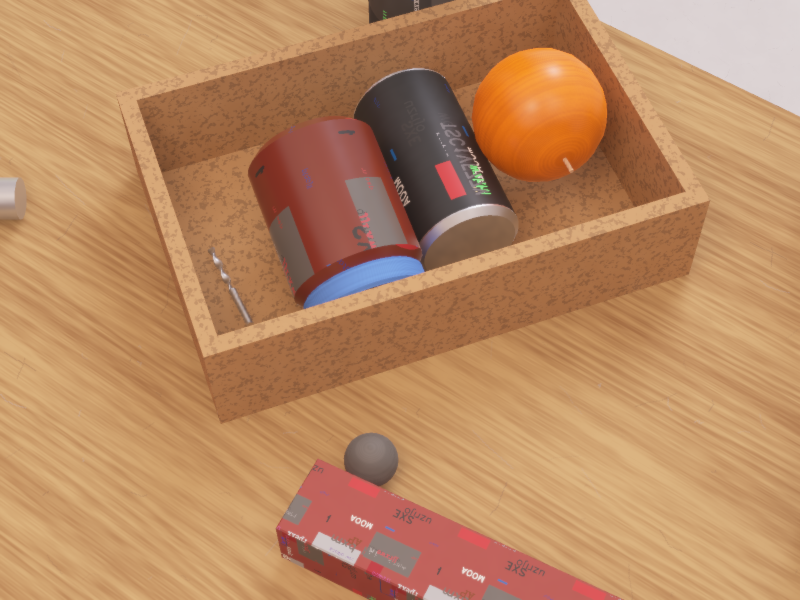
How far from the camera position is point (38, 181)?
0.896 metres

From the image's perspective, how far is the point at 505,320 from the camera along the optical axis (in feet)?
2.678

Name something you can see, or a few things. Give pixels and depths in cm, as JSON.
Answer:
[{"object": "jar", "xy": [333, 210], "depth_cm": 76.6}, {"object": "can", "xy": [437, 167], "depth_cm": 81.1}]

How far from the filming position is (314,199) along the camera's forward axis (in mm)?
769

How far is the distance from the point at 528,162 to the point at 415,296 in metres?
0.115

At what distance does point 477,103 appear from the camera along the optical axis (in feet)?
2.691

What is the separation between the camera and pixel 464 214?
794 mm

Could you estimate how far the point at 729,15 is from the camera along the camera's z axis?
199.8 centimetres

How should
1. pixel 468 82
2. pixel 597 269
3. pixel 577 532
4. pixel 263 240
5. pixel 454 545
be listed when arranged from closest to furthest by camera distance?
pixel 454 545 → pixel 577 532 → pixel 597 269 → pixel 263 240 → pixel 468 82

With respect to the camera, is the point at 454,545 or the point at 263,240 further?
the point at 263,240

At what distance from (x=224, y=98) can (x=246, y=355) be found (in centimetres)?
19.4

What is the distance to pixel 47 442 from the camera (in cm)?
79.2

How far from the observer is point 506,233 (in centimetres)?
82.1

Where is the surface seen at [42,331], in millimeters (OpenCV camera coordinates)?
(-216, 19, 833)

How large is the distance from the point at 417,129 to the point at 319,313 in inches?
5.74

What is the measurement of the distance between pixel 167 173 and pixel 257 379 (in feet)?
0.626

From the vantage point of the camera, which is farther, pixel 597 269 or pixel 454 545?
pixel 597 269

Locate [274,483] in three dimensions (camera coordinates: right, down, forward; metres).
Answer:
(-0.071, 0.103, 0.776)
